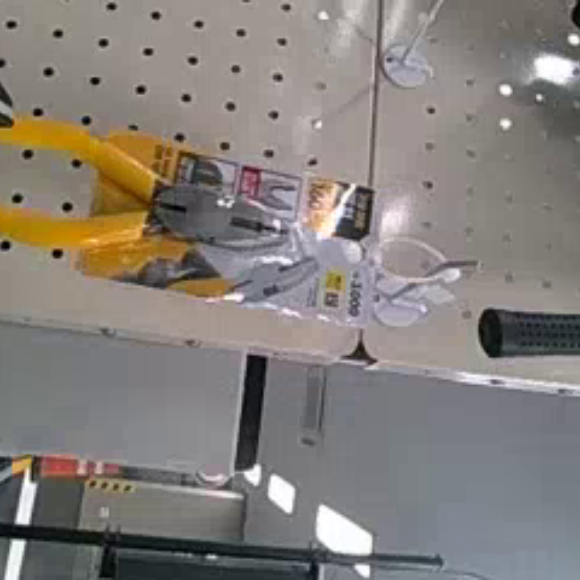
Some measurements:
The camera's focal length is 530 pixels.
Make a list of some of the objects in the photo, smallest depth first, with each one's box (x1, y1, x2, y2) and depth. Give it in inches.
metal pegboard hook: [370, 237, 481, 329], 12.8 in
metal pegboard hook: [382, 0, 445, 89], 14.6 in

